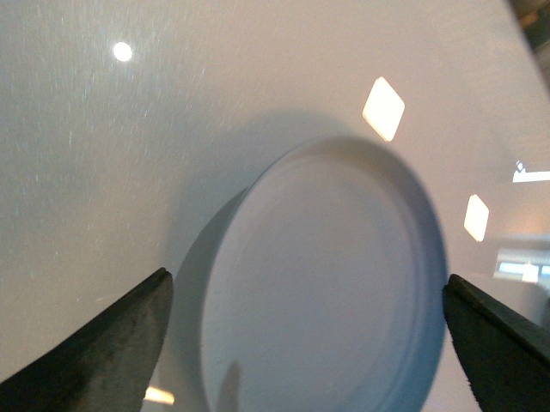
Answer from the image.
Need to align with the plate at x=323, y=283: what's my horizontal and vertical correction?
0.021 metres right and 0.073 metres down, then it's aligned.
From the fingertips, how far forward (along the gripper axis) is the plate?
Close to 0.081 metres.
